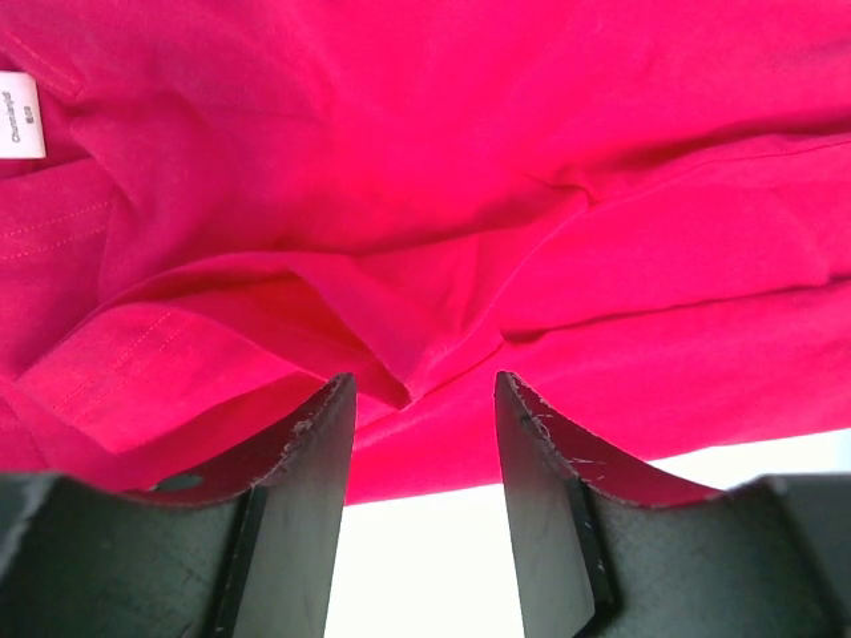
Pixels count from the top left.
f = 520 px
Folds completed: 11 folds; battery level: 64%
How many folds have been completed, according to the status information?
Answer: A total of 11 folds have been completed.
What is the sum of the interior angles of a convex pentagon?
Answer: The interior angles of a convex pentagon sum to 540 degrees.
Should the end effector go left or right so it's aligned with the small white label near (20,113)?
Answer: Left.
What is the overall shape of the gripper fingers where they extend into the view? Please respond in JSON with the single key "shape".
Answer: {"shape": "tapered"}
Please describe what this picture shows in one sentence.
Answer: A crumpled piece of bright pinkish-red fabric with stitched seams lies on a white surface, with two dark gripper fingers in the foreground.
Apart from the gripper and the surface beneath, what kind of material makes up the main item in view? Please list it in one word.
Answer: Fabric
